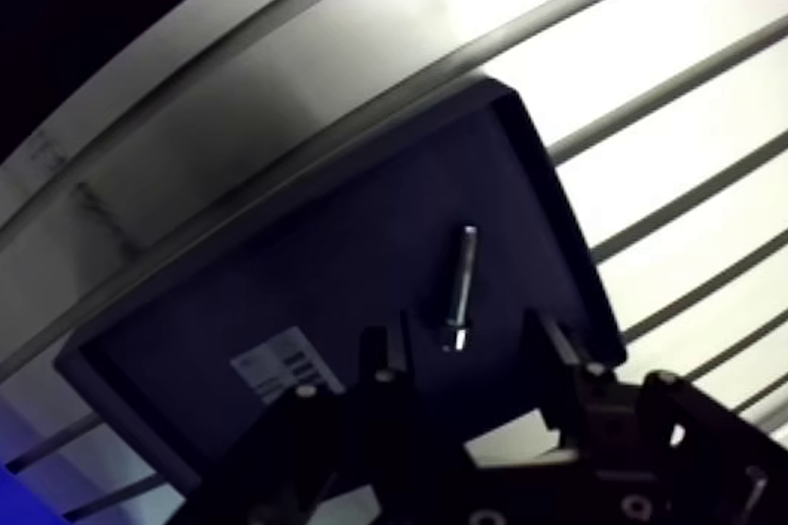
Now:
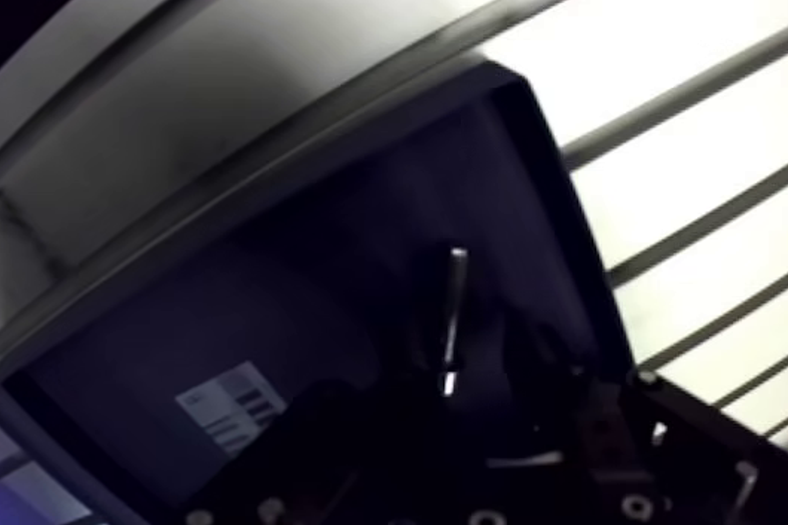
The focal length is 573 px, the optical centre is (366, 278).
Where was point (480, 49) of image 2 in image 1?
[482, 69]
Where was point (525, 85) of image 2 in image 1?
[517, 97]
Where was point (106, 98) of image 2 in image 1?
[180, 107]
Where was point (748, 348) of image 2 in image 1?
[725, 318]
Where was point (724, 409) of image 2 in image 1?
[708, 375]
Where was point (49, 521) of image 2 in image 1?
[100, 489]
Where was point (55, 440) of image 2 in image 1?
[124, 400]
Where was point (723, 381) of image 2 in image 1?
[704, 348]
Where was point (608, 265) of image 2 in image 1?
[593, 244]
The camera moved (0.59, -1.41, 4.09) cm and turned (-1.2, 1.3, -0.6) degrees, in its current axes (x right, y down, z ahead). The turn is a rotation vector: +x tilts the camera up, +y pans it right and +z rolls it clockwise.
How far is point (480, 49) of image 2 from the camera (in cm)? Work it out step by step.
In image 1: (482, 69)
Lens distortion: too large to triangulate
Depth: about 15.3 cm
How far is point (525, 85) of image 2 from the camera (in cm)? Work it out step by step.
In image 1: (517, 97)
Lens distortion: too large to triangulate
Depth: about 12.8 cm
